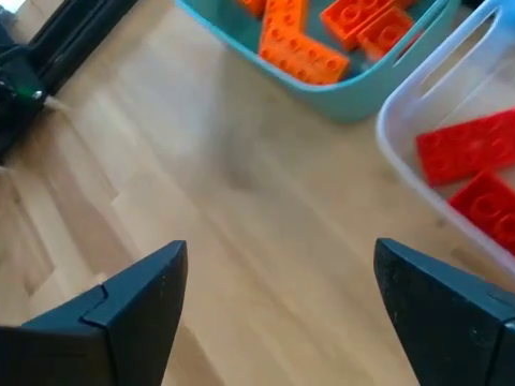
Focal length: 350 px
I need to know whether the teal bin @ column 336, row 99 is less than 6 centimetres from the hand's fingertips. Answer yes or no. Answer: No.
